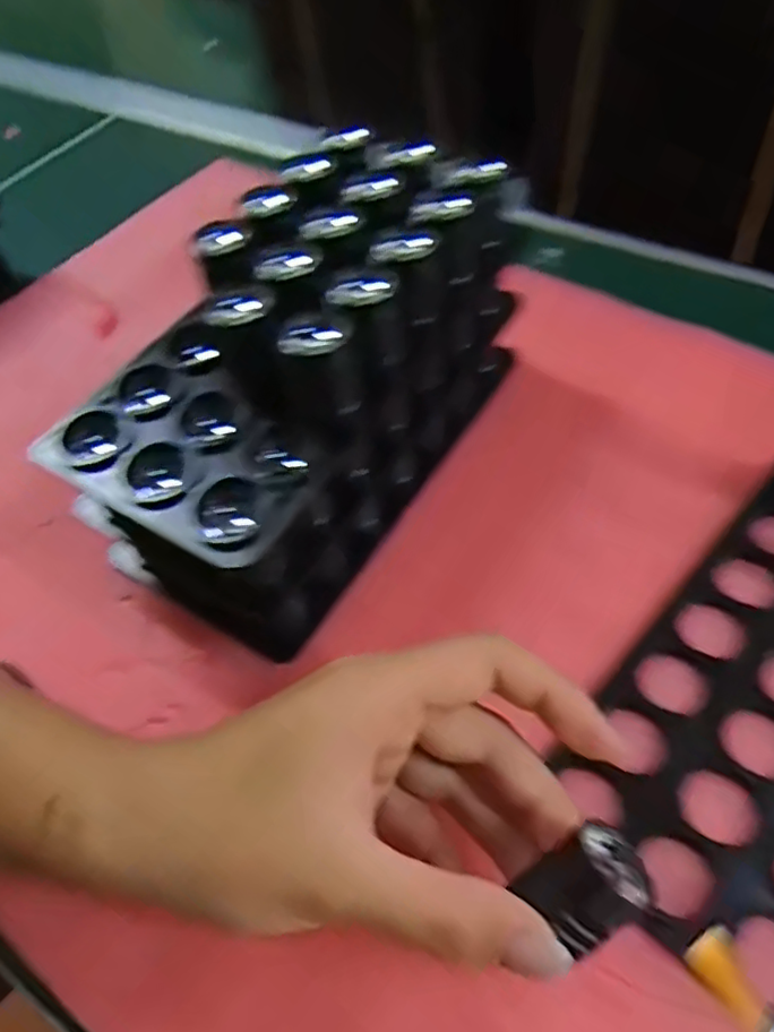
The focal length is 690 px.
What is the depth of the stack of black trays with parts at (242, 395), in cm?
27.8
